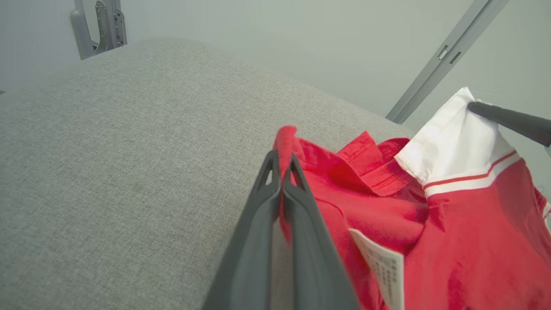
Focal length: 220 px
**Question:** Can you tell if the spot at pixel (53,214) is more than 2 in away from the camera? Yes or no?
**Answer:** Yes.

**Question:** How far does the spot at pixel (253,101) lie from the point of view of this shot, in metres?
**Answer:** 0.29 m.

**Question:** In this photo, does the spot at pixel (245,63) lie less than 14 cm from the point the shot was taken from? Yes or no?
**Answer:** No.

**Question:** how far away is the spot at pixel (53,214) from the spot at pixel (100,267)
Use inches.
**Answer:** 2 in.

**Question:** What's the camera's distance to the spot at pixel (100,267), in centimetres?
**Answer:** 13 cm.

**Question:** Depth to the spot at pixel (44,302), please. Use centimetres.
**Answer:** 11 cm.

